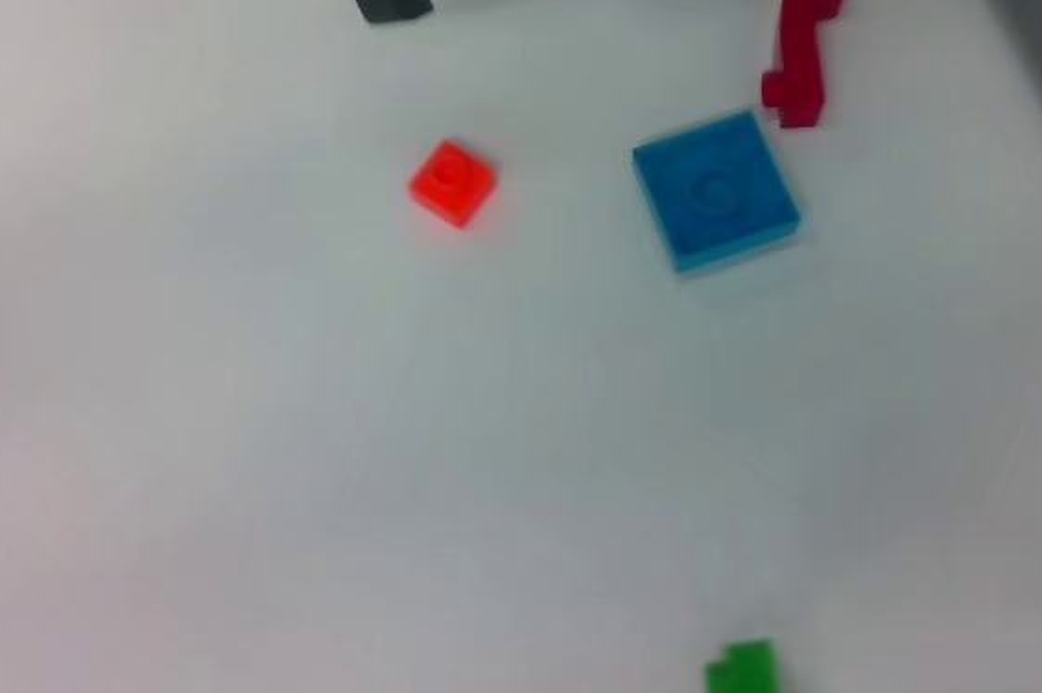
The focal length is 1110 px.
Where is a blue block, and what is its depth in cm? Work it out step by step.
Position in the image: (716, 190)
Endpoints: (694, 130), (740, 251)
Size in pixels = sqrt((740 - 694)^2 + (251 - 130)^2) = 129 px
Real size ≈ 3.3 cm
Distance = focal length * real size / size in pixels = 1110 * 3.3 / 129 = 28.4 cm
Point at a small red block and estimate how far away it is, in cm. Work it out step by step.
Position in the image: (454, 181)
Endpoints: (424, 162), (482, 204)
Size in pixels = sqrt((482 - 424)^2 + (204 - 162)^2) = 72 px
Real size ≈ 1.8 cm
Distance = focal length * real size / size in pixels = 1110 * 1.8 / 72 = 27.8 cm
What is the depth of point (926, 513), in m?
0.252
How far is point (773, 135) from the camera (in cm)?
28.6
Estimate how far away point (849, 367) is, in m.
0.264
